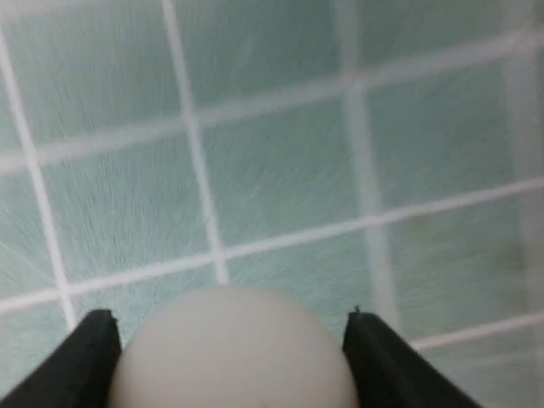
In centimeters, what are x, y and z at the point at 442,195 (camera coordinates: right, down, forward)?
(5.1, -0.3, 19.9)

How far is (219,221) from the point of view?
0.638 ft

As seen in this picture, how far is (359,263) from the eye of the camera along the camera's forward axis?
0.200m

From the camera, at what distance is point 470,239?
20.2 centimetres

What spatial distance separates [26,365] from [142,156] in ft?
0.244

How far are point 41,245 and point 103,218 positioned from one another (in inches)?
0.80

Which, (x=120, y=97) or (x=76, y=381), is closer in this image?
(x=76, y=381)

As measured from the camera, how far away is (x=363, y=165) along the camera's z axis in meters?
0.196

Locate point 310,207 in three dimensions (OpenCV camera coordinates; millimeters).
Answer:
(12, 1, 196)

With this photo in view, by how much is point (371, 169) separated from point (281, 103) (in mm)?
33

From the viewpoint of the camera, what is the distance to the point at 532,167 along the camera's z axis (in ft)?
0.658

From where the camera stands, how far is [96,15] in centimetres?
18.2

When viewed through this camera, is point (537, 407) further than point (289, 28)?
Yes

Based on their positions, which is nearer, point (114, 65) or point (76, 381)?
point (76, 381)

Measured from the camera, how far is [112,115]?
0.187 metres

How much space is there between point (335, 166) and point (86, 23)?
0.276 feet

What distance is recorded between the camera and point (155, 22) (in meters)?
0.184

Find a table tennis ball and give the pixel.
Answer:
(234, 377)
